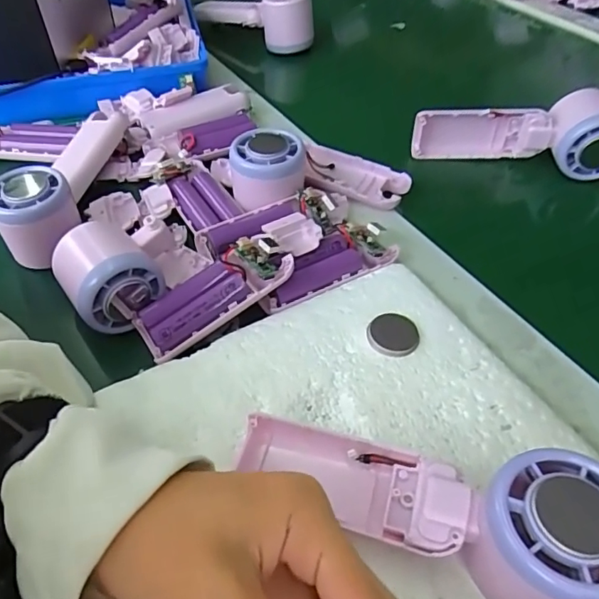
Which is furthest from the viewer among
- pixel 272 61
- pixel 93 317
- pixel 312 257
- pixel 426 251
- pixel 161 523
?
pixel 272 61

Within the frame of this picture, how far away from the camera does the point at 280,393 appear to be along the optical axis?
0.30m

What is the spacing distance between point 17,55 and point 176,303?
34.5 centimetres

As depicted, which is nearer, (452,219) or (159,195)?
(159,195)

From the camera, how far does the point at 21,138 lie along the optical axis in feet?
1.48

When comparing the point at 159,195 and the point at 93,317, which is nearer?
the point at 93,317

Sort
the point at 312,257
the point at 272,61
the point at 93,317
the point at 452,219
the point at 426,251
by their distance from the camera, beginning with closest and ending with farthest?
the point at 93,317 → the point at 312,257 → the point at 426,251 → the point at 452,219 → the point at 272,61

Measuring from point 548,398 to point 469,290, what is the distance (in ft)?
0.28

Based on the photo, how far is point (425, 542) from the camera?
0.22 m

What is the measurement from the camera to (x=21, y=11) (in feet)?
1.46

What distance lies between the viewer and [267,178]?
378mm

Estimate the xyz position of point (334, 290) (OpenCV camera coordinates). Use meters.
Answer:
(0.023, -0.006, 0.350)

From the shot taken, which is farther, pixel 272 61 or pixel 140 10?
pixel 272 61

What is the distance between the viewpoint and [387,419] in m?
0.29

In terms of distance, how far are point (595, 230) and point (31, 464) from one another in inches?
20.94

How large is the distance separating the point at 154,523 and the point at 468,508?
0.424ft

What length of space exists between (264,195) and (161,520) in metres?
0.26

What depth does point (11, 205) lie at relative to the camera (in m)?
0.34

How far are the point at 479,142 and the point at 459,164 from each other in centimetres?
2.4

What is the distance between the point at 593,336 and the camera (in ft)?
1.90

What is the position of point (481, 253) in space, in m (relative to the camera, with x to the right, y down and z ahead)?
(0.185, -0.047, 0.556)

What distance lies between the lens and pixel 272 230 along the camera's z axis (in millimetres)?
364

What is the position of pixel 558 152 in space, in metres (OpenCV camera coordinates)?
(0.207, -0.118, 0.443)
